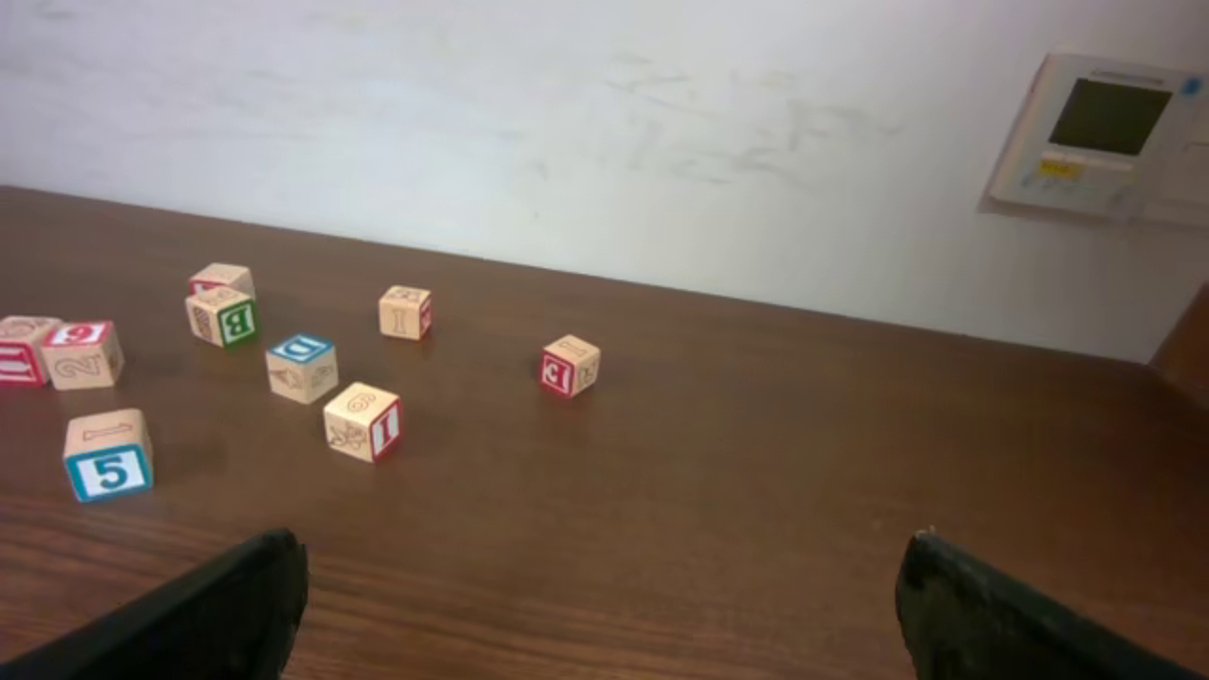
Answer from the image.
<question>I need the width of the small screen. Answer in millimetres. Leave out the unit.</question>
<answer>77</answer>
